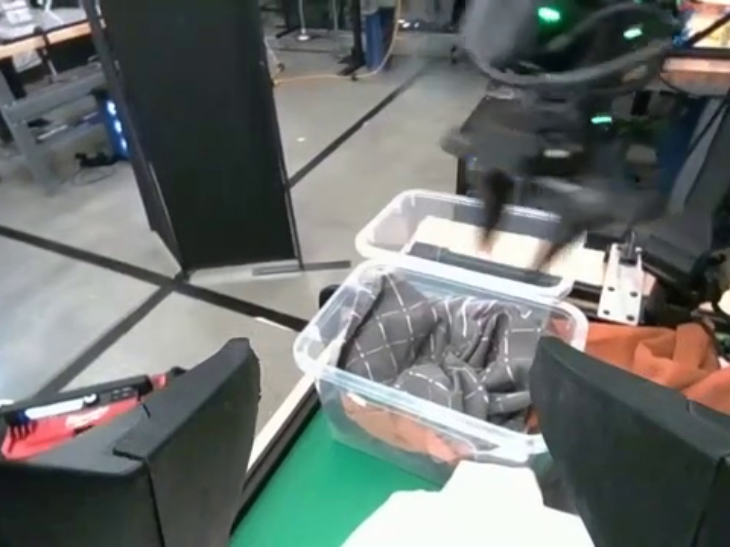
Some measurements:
| the point at 198,497 depth from viewpoint | 0.07 metres |
| camera depth of the bin at 457,348 | 0.53 metres |
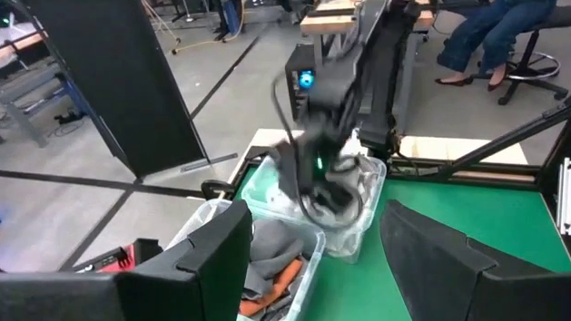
| the seated person at 485,34 depth from viewpoint | 2.15 metres |
| camera depth of the point at 295,14 | 4.11 metres |
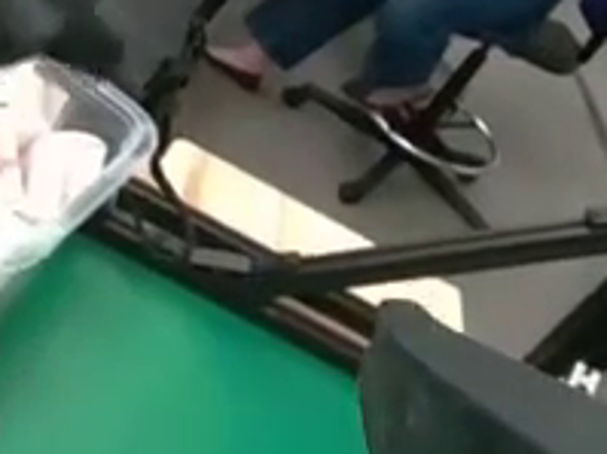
| the point at 205,138 depth from viewpoint | 2.53 metres |
| camera depth of the point at 303,275 | 0.72 metres |
